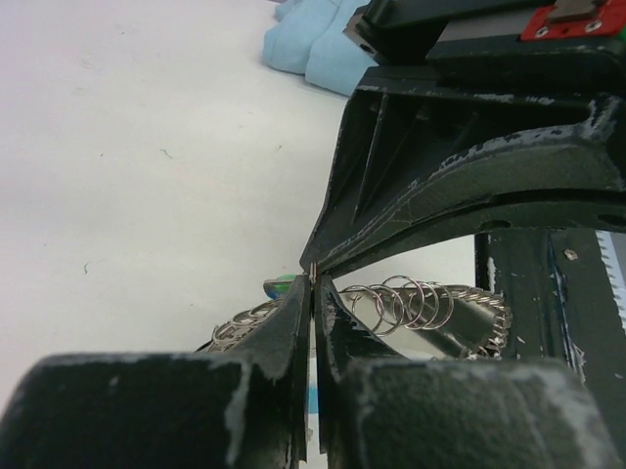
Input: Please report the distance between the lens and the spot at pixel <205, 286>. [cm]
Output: 29.3 cm
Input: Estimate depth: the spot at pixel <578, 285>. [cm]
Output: 33.5 cm
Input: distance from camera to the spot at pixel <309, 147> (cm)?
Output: 40.2 cm
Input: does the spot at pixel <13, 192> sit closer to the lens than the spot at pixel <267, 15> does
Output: Yes
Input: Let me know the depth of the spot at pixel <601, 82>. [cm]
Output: 7.0 cm
